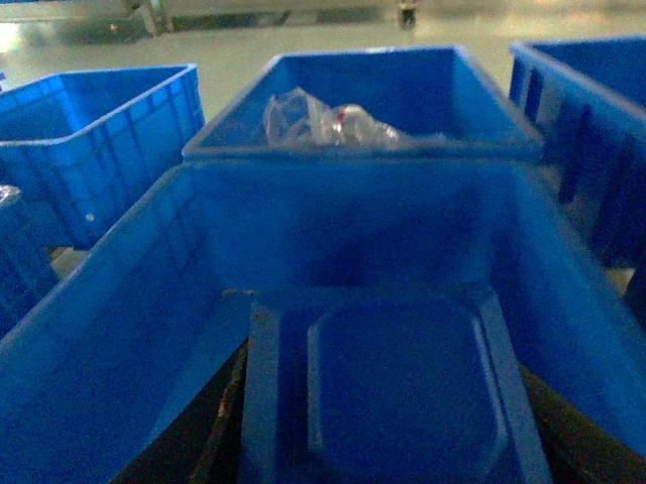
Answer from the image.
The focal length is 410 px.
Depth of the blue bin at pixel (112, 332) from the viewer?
It's about 28.3 cm away.
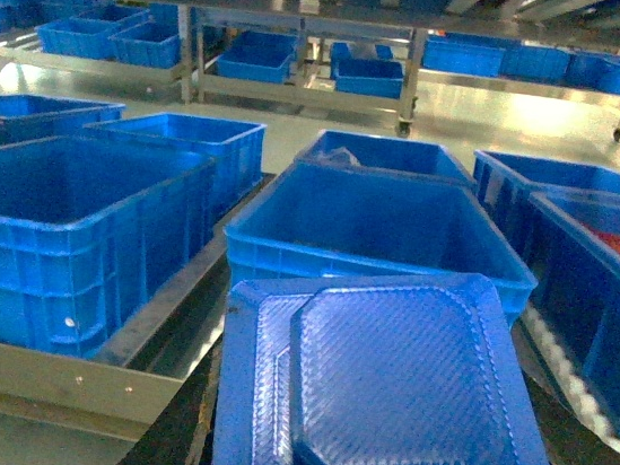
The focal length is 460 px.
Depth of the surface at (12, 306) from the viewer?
It's about 48.4 cm away.
